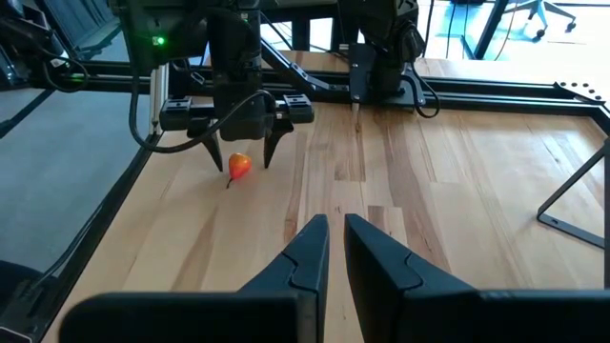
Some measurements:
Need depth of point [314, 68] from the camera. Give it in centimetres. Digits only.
61.7

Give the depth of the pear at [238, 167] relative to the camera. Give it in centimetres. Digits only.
41.5

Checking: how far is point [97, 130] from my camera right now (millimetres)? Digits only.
1711

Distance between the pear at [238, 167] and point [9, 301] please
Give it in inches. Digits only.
10.0

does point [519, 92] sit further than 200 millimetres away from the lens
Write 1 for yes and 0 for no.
1

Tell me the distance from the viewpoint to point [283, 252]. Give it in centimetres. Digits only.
7.5

